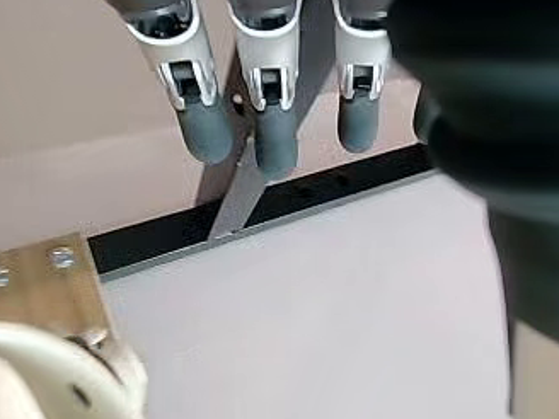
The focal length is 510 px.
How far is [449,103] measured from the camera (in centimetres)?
5.6

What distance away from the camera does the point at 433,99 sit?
0.196ft

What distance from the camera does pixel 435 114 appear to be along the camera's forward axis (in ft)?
0.200

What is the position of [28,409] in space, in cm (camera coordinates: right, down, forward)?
(-7.1, 5.7, 14.8)

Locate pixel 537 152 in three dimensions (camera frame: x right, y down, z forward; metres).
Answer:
(0.026, -0.006, 0.050)

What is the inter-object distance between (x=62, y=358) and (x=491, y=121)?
0.111 metres

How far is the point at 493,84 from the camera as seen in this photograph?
50mm

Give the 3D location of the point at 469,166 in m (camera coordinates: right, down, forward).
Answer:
(0.021, -0.005, 0.057)

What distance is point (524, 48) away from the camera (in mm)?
46

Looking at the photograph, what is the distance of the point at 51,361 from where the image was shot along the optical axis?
4.96 inches

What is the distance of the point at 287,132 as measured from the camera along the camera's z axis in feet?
0.539

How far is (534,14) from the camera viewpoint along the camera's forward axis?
46 mm

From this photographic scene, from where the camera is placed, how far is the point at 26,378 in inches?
5.42

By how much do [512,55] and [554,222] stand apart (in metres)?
0.018
